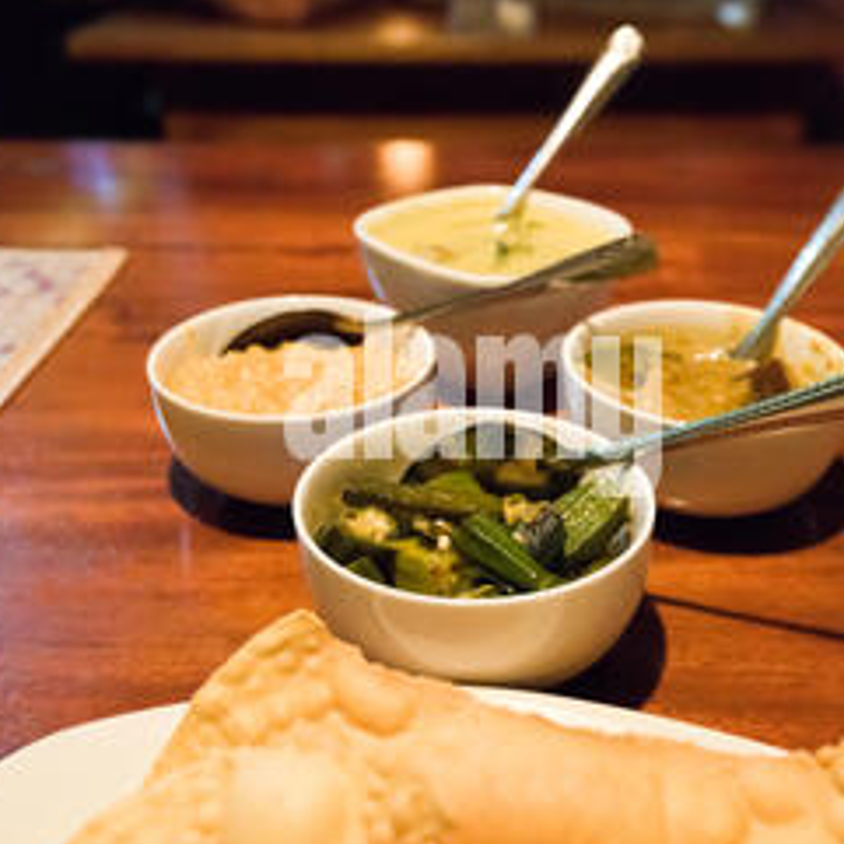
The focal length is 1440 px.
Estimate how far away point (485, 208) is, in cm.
67.1
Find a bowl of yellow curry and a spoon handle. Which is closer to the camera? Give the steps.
Bowl of yellow curry: pixel (695, 386), depth ≈ 51.7 cm
Spoon handle: pixel (828, 400), depth ≈ 43.6 cm
Depths: 43.6 < 51.7
Answer: spoon handle
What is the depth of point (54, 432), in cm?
56.1
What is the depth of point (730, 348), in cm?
54.3
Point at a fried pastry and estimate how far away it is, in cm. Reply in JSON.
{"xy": [457, 838], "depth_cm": 34.2}
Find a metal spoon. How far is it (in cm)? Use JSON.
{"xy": [481, 299], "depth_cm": 55.1}
